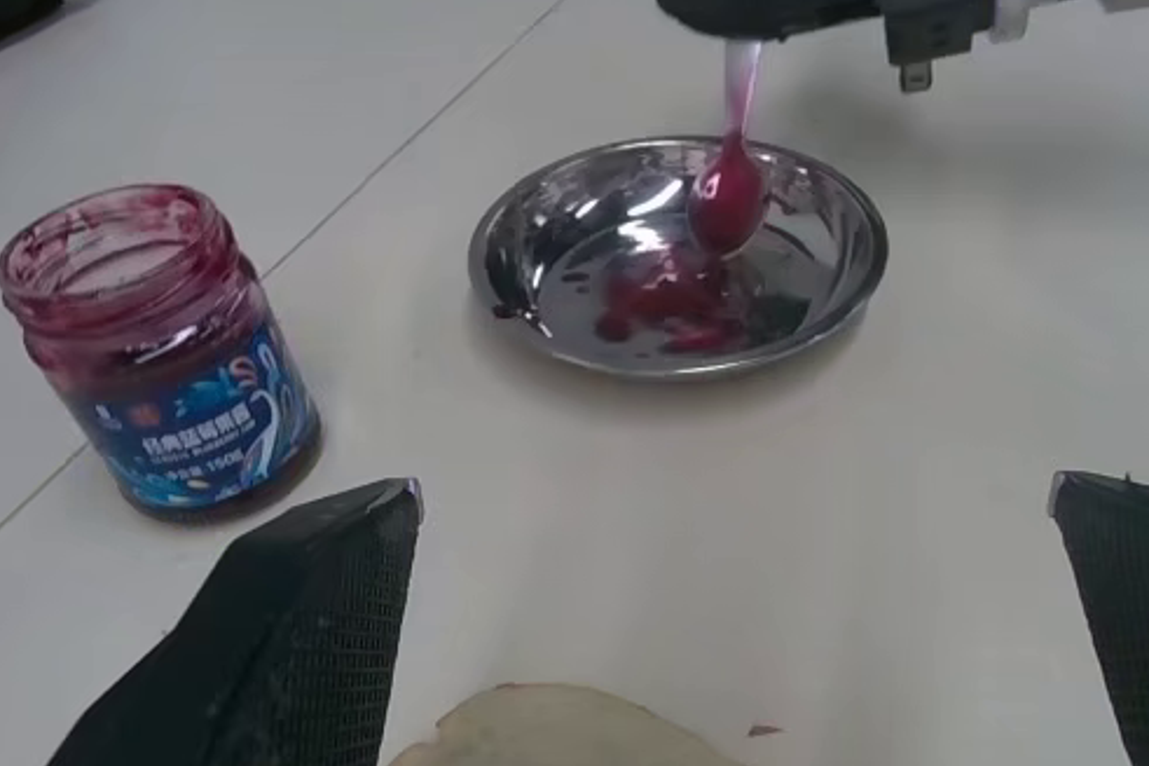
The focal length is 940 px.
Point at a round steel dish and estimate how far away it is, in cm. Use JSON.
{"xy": [588, 230], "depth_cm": 34.2}
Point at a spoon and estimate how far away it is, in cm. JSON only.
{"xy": [728, 195], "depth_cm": 31.0}
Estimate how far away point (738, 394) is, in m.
0.286
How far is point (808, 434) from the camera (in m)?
0.273
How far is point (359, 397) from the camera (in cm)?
29.4
